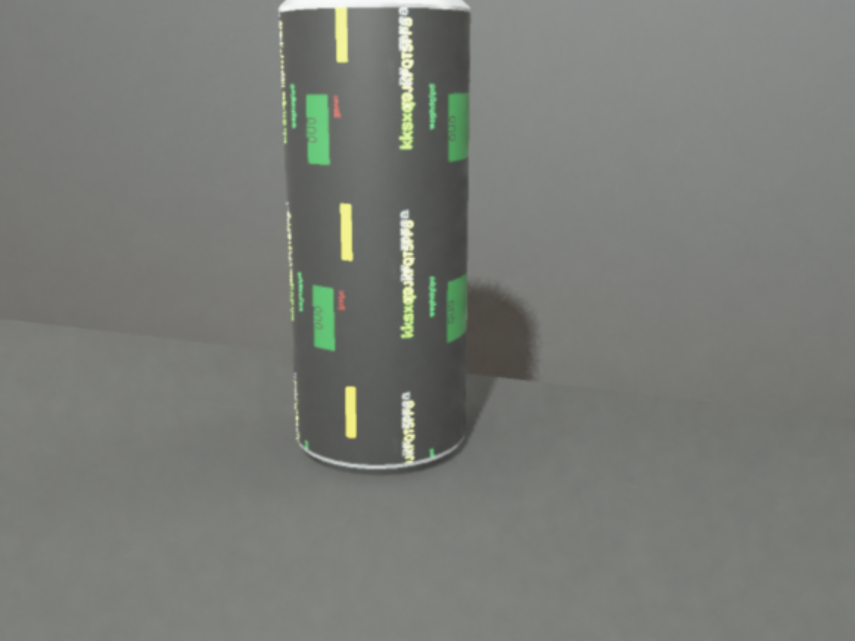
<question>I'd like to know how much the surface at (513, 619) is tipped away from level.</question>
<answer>0°</answer>
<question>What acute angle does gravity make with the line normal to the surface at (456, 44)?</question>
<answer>90°</answer>
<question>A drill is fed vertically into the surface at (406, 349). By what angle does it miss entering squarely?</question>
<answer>90°</answer>
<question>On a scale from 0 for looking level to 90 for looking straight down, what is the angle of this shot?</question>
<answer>17°</answer>
